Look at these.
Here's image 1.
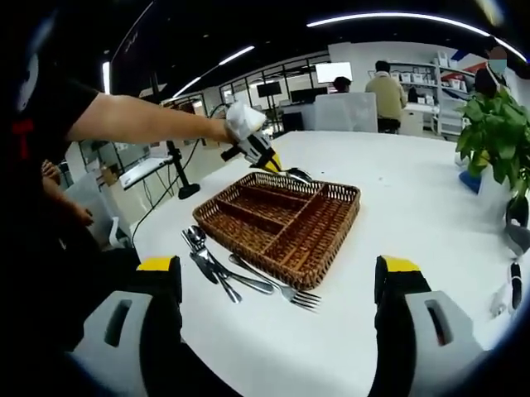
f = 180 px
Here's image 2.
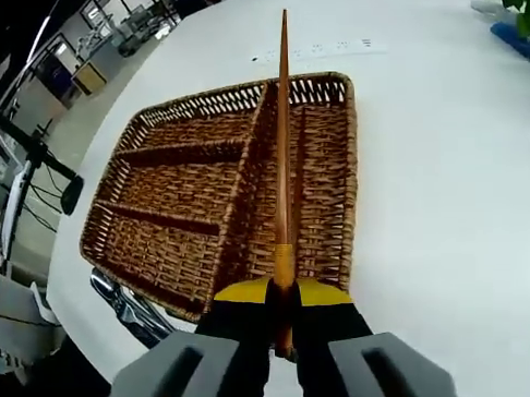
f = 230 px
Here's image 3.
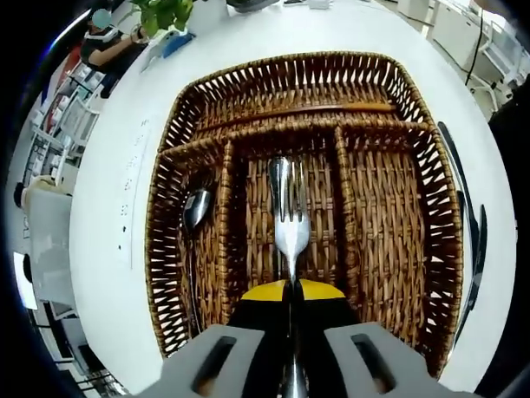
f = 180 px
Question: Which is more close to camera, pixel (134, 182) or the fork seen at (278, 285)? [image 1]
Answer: fork seen at (278, 285)

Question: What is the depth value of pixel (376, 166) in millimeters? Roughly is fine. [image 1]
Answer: 552

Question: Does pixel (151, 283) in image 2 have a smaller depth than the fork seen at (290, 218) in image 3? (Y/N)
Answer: N.

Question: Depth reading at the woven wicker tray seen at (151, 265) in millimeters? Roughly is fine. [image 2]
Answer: 252

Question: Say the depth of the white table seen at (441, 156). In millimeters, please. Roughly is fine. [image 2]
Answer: 188

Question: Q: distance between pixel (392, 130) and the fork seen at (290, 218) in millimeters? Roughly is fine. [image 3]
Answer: 104

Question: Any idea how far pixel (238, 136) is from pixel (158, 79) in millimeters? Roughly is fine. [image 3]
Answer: 406

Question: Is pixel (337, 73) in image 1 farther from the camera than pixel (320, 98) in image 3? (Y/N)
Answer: Y.

